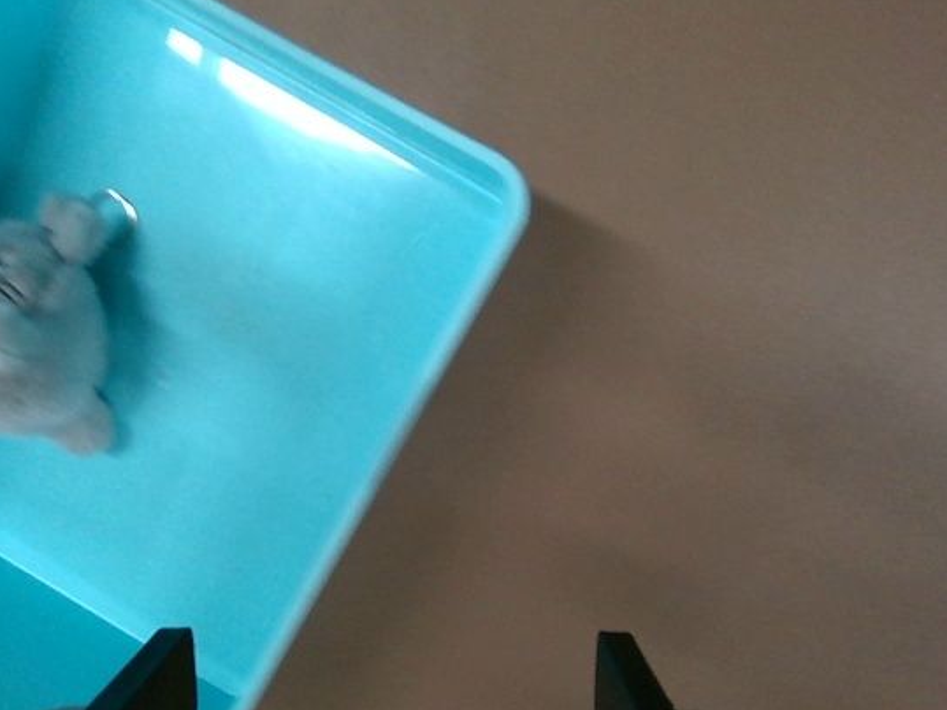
1. Tell me the horizontal and vertical moves to align the end effector with the blue container near column 311, row 334.
[a] right: 4.8 cm / up: 8.4 cm
[b] right: 4.8 cm / down: 8.4 cm
[c] left: 4.8 cm / up: 8.4 cm
[d] left: 4.8 cm / down: 8.4 cm
[c]
2. How far is the blue container near column 311, row 334 beyond where the jaws currently end, along the gripper axis?
[a] 2.4 cm
[b] 8.5 cm
[c] 4.5 cm
[d] 15.9 cm
[d]
